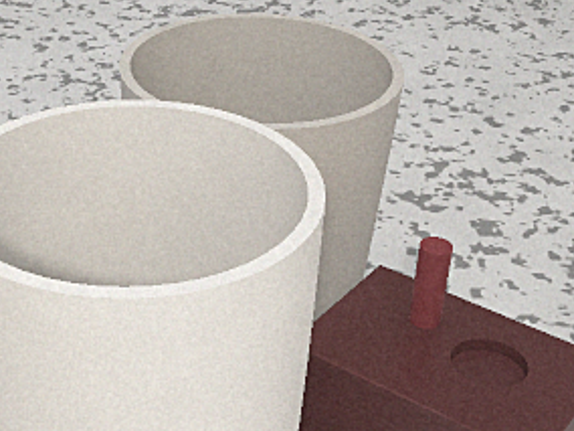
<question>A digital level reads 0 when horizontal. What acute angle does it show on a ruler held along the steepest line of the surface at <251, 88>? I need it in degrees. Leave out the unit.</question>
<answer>86</answer>
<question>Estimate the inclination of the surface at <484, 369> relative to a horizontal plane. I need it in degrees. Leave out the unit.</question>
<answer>0</answer>
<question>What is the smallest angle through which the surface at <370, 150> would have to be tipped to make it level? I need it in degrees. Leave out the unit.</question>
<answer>86</answer>
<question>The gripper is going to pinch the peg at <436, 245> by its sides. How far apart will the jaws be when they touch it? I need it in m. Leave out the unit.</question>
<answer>0.009</answer>
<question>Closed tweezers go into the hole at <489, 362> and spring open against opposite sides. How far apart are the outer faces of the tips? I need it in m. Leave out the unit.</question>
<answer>0.021</answer>
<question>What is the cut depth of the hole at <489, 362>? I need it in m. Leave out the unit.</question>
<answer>0.004</answer>
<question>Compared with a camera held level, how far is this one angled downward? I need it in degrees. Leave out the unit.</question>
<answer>31</answer>
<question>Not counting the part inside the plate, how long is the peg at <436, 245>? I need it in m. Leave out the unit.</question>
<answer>0.025</answer>
